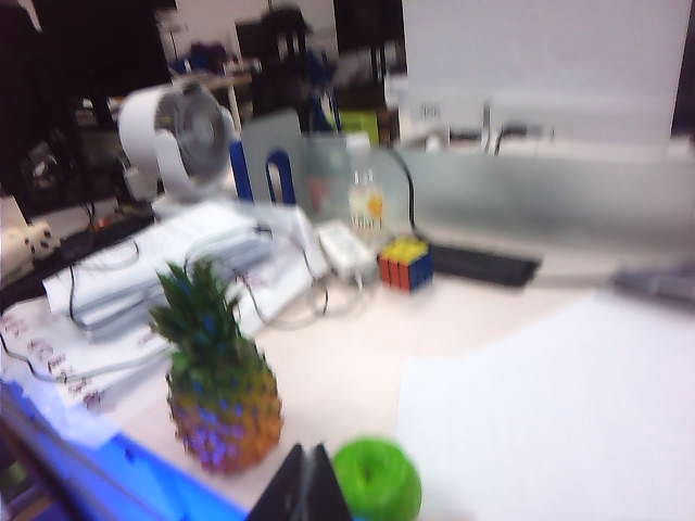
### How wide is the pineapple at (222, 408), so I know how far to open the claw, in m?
0.087m, roughly.

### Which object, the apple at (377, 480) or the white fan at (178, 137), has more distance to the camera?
My answer is the white fan.

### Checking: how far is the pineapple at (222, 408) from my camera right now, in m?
Roughly 0.440m from the viewpoint.

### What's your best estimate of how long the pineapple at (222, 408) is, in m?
Approximately 0.207m.

